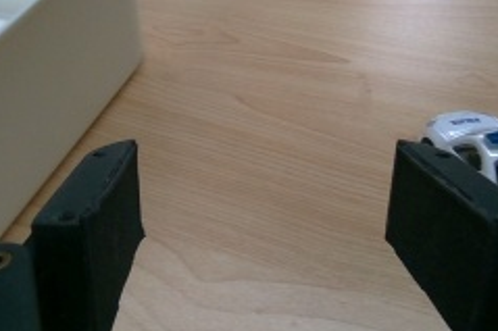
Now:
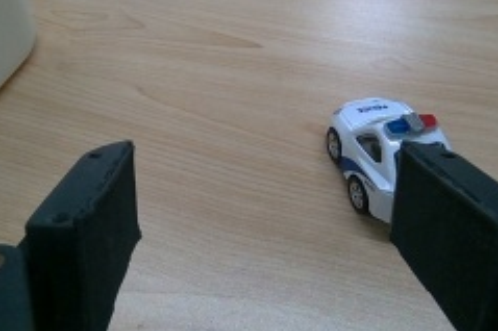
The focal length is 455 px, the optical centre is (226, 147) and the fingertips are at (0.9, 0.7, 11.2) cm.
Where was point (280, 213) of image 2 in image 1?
[378, 215]
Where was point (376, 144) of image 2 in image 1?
[474, 154]
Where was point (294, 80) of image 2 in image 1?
[383, 93]
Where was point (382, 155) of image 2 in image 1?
[483, 165]
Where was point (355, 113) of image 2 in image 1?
[449, 125]
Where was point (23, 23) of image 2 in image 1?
[136, 40]
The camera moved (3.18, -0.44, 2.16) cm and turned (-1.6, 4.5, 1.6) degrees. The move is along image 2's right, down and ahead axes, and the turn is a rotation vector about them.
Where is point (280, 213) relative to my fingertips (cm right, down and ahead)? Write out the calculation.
Match in image 1: (378, 215)
Lens distortion: small
Without the rotation = (378, 215) rotated by (1.6, -4.5, -1.6) degrees = (340, 197)
Shift in x = 340 − 280 = 60 px
Pixels from centre = 340 − 226 = 114 px
Depth = (focal length × move right − pixels from centre × move ahead) / shift = (455 × 3.18 − 114 × 2.16) / 60 = (1446.9 − 246.24) / 60 = 1200.66 / 60 = 20.0 cm
Right of the camera = (x − centre x) × depth / focal length = (280 − 226) × 20.0 / 455 = 2.4 cm
Down from the camera = (y − centre y) × depth / focal length = (213 − 147) × 20.0 / 455 = 2.9 cm
From the fingertips = (right, down, depth) − fingertips = (2.4, 2.9, 20.0) − (0.9, 0.7, 11.2) = (1.5, 2.2, 8.8) cm
Would closing now pinch that exact spot? no
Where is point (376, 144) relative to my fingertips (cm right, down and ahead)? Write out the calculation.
Match in image 1: (474, 154)
Lens distortion: small
Without the rotation = (474, 154) rotated by (1.6, -4.5, -1.6) degrees = (429, 135)
Shift in x = 429 − 376 = 53 px
Pixels from centre = 429 − 226 = 203 px
Depth = (focal length × move right − pixels from centre × move ahead) / shift = (455 × 3.18 − 203 × 2.16) / 53 = (1446.9 − 438.48) / 53 = 1008.42 / 53 = 19.0 cm
Right of the camera = (x − centre x) × depth / focal length = (376 − 226) × 19.0 / 455 = 6.3 cm
Down from the camera = (y − centre y) × depth / focal length = (144 − 147) × 19.0 / 455 = -0.1 cm
From the fingertips = (right, down, depth) − fingertips = (6.3, -0.1, 19.0) − (0.9, 0.7, 11.2) = (5.4, -0.8, 7.8) cm
Would closing now pinch that exact spot? no
